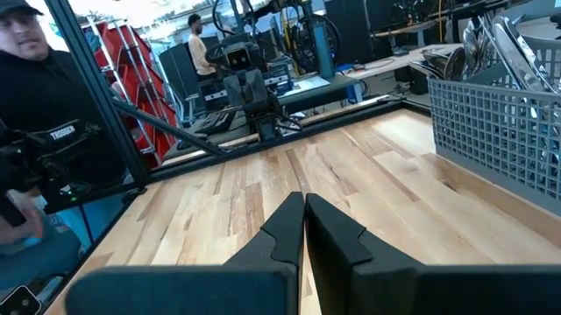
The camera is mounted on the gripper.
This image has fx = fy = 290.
(1) How far from the camera would you say the surface at (187,213) is? I need it in cm.
Solution: 53.5 cm
(2) The surface at (159,228): how much farther than the surface at (425,209)? I need it in cm.
Solution: 14.7 cm
(3) depth from camera for the surface at (223,124)
I need it in cm.
Solution: 110.3 cm
(4) How much larger is the depth of the surface at (346,16) than that of the surface at (326,145)? I need it in cm.
Solution: 284.3 cm
(5) I want to know how far the surface at (117,182) is from the camera. I need it in cm.
Solution: 73.9 cm
